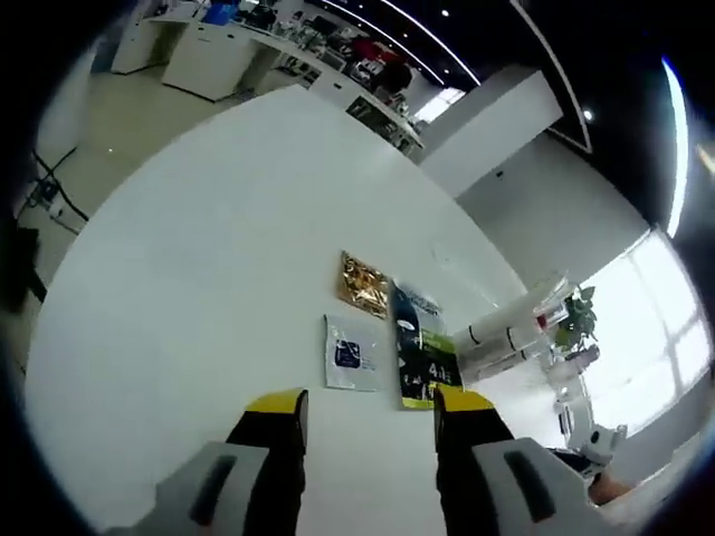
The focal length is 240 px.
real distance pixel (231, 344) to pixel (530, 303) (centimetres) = 29.9
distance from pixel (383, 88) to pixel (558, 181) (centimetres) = 260.9
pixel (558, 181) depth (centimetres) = 212.9
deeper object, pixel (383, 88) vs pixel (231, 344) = pixel (383, 88)
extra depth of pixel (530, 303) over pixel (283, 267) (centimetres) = 4.0
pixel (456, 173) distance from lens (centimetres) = 240.9
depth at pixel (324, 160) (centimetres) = 35.0
